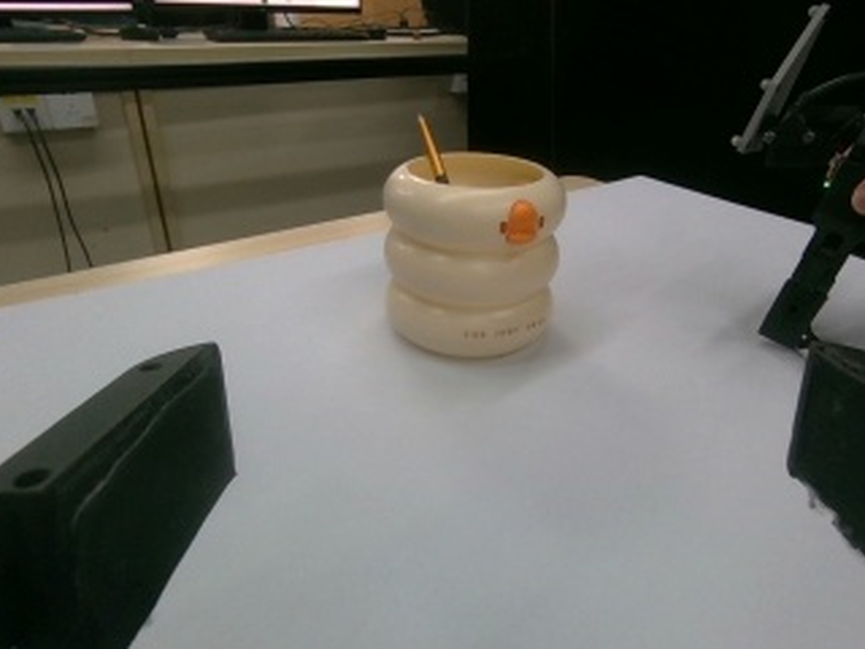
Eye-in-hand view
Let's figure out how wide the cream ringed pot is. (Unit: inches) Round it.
4 inches
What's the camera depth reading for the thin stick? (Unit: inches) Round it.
14 inches
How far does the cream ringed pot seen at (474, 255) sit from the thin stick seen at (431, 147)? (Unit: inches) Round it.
3 inches
